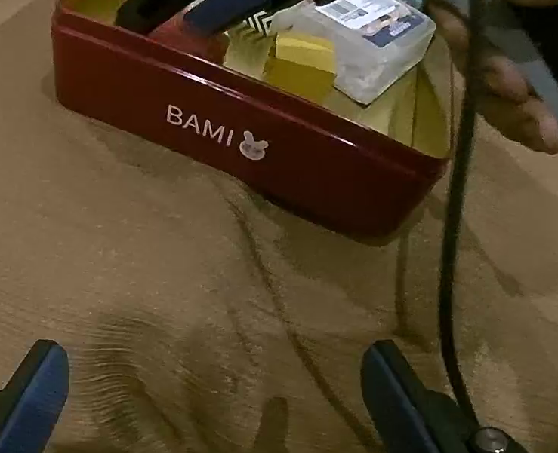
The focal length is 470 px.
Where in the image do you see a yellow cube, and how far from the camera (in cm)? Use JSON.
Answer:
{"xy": [299, 63], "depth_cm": 20.9}

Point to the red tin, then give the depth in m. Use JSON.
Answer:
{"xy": [242, 142], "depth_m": 0.185}

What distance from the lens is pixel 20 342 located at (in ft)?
0.473

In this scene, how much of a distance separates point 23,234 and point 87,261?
3.0 centimetres

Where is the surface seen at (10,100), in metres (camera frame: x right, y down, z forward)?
(-0.131, -0.063, 0.197)

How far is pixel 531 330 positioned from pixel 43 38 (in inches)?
12.22

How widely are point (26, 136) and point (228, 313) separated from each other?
4.86 inches

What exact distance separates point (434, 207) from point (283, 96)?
115 millimetres

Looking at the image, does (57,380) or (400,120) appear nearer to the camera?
(57,380)

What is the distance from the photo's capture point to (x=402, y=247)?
215mm

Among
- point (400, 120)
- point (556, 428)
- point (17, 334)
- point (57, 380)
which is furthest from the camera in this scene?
point (400, 120)

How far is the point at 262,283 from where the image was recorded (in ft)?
0.604

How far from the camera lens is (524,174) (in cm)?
27.8

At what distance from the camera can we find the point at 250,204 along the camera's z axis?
20.1 cm

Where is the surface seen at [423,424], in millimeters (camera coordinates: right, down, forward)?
(29, 38, 82)

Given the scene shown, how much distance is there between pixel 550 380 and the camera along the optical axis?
0.652 feet

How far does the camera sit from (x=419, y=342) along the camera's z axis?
191 millimetres

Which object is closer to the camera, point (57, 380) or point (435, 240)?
point (57, 380)

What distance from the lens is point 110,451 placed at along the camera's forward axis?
0.459 feet
